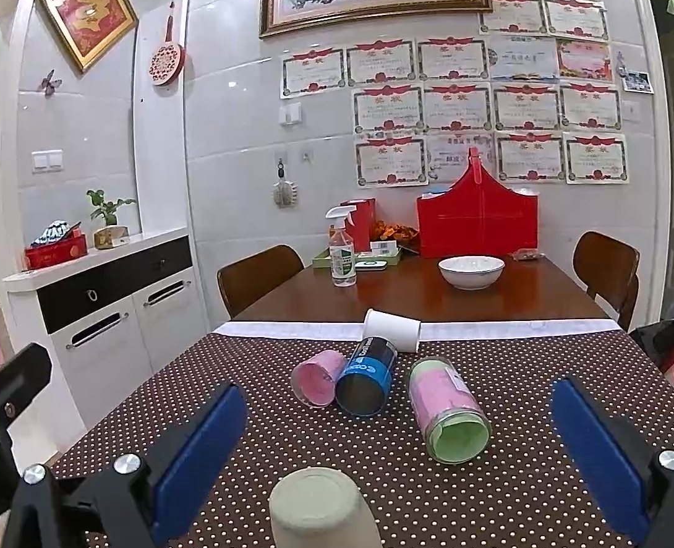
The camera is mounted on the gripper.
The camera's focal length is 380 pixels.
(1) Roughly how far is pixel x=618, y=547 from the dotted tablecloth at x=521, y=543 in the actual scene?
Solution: 9.0 cm
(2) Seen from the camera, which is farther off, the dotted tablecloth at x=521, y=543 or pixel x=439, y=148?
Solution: Pixel x=439, y=148
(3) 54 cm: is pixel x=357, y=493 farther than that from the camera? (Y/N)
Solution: N
